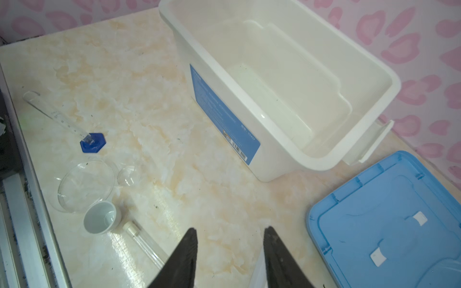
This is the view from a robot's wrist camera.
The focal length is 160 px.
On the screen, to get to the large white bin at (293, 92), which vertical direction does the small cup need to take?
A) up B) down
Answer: A
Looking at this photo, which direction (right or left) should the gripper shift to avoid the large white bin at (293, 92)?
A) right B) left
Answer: B
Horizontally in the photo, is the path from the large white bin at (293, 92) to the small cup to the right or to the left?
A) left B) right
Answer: A
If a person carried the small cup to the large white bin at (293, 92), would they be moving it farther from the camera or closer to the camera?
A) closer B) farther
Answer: B
